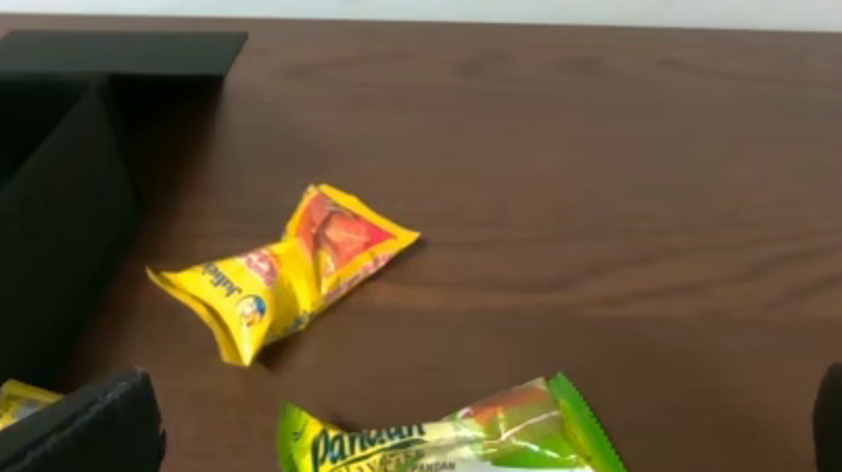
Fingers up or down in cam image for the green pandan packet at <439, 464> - Down.
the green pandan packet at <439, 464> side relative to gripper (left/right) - Left.
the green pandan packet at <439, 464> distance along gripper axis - 10cm.
